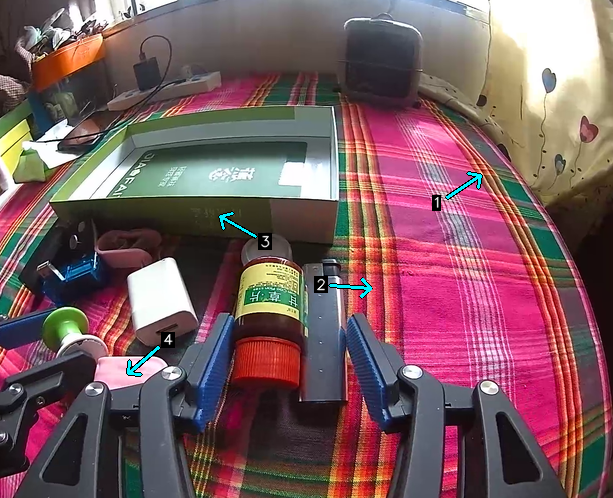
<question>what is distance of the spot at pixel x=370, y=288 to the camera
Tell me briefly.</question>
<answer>Roughly 151 mm from the viewpoint.</answer>
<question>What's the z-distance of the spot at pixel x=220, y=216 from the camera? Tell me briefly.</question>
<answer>Its depth is about 159 mm.</answer>
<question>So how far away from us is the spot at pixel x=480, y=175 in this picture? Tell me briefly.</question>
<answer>Looks like 239 mm.</answer>
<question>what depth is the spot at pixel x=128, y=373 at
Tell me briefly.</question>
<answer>Approximately 92 mm.</answer>
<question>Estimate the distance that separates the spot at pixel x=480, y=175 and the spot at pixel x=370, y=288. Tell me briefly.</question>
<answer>That's roughly 201 mm.</answer>
